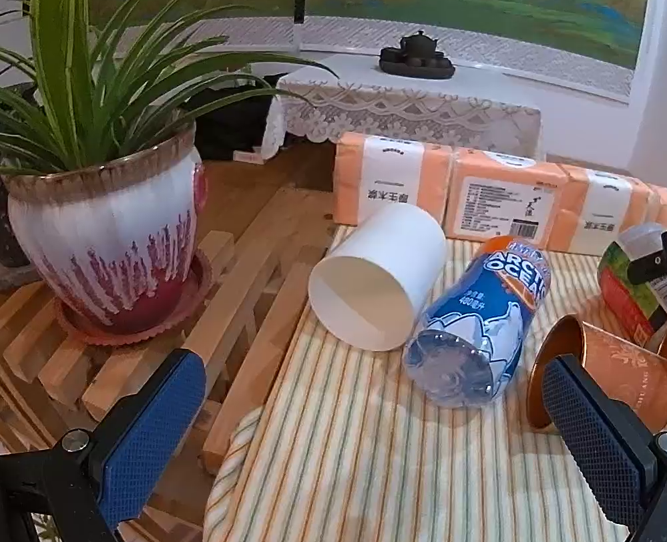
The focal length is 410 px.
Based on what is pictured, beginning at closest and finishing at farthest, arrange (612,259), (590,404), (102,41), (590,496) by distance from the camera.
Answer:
(590,404) < (590,496) < (102,41) < (612,259)

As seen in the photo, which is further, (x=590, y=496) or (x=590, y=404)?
(x=590, y=496)

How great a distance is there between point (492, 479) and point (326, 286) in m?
0.158

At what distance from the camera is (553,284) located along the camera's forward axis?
0.343 meters

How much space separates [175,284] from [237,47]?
65.18 inches

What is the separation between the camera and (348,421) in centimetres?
23.3

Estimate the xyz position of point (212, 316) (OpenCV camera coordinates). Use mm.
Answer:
(-102, 39, 335)

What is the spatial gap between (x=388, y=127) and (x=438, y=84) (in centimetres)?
21.0

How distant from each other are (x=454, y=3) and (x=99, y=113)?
158.4 cm

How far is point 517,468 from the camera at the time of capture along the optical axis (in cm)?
20.1

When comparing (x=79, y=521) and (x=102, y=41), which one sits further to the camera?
(x=102, y=41)

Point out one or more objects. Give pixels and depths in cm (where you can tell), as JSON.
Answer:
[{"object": "table", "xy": [439, 510], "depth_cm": 18.4}, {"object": "blue water bottle", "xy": [479, 318]}, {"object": "big potted plant", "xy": [105, 231], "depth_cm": 22.0}, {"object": "white cup", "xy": [379, 278], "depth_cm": 24.3}]

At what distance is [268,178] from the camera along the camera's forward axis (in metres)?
1.256

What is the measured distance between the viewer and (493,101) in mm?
916

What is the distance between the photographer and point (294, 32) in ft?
4.966

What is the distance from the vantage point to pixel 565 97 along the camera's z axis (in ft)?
4.698

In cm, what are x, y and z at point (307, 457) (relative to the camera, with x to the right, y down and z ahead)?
(-1.6, 10.4, 21.2)

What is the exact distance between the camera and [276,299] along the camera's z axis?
360mm
